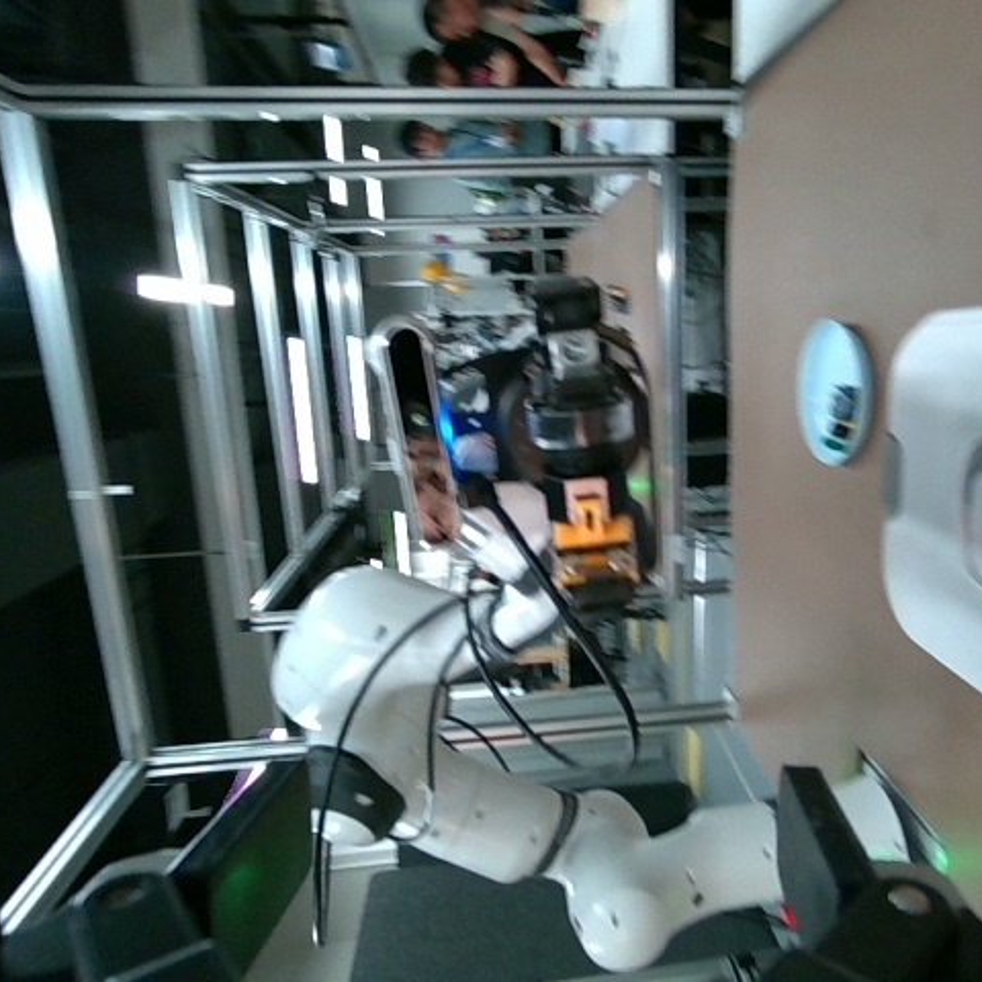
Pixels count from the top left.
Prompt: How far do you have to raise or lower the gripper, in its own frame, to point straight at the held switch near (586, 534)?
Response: 0.012 m up

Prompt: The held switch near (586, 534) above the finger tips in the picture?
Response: yes

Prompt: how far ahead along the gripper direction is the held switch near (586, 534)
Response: ~0.238 m

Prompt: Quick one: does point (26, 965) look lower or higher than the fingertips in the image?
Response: lower

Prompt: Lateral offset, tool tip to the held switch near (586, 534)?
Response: 0.004 m to the right

